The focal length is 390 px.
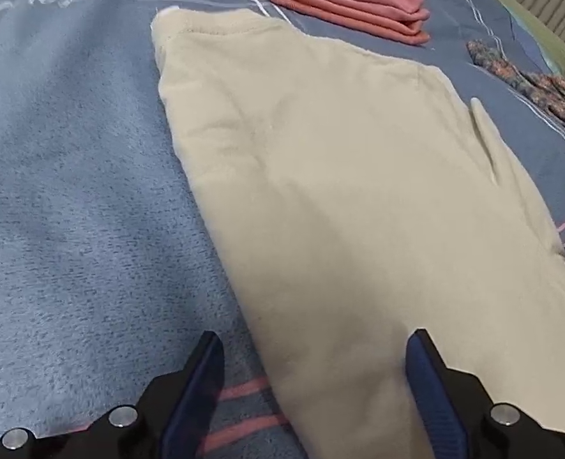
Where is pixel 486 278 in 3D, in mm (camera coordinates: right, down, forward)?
(92, 22, 161)

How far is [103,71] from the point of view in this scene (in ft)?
0.568

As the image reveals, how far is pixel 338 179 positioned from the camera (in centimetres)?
16.5

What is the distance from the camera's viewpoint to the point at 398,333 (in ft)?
0.417

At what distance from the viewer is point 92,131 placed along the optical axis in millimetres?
149

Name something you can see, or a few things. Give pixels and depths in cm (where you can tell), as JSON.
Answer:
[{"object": "blue bed", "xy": [1, 221], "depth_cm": 11.0}, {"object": "floral cloth", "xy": [551, 98]}, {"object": "folded beige garment", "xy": [373, 221], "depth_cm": 15.8}]

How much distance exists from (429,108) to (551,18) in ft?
3.716

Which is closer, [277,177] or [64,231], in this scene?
[64,231]

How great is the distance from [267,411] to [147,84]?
15.8 centimetres

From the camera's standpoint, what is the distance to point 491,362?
0.131 meters

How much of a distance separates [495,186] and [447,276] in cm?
9.6

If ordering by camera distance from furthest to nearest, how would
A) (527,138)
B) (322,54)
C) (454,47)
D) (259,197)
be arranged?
(454,47)
(527,138)
(322,54)
(259,197)

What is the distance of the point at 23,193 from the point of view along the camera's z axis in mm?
119

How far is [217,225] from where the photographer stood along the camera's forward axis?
131 millimetres

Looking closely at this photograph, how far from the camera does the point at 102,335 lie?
10.2cm

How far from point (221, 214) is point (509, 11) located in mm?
998

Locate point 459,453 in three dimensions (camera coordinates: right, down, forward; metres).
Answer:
(0.035, 0.045, 0.064)

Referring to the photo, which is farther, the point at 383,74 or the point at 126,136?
the point at 383,74
